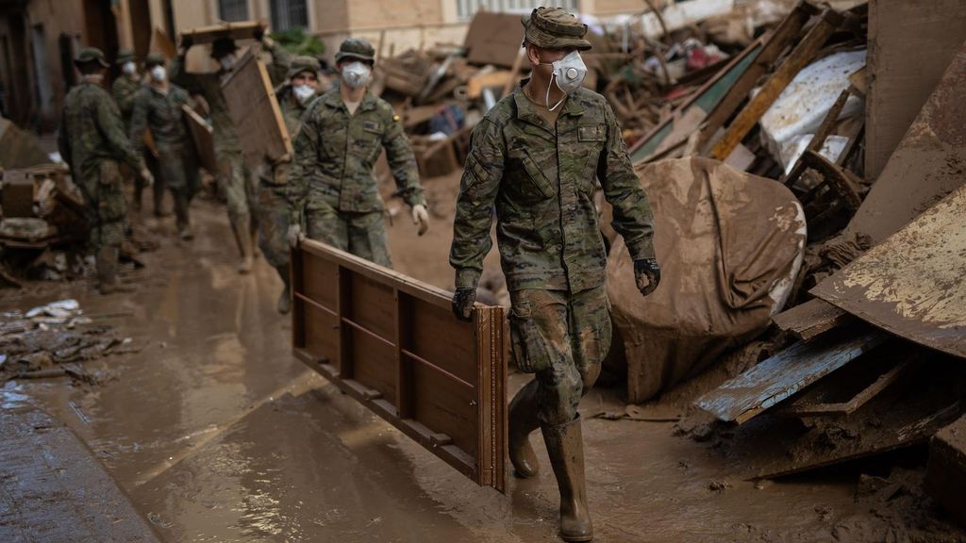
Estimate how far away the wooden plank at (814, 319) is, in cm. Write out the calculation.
Endpoints: (773, 322), (846, 314)
Actual size ≈ 34.3 cm
Size in pixels = sqrt((846 - 773)^2 + (322 - 314)^2) = 73 px
Focal length ≈ 1020 px
Distance from the camera = focal length * actual size / size in pixels = 1020 * 34.3 / 73 = 479.3 cm
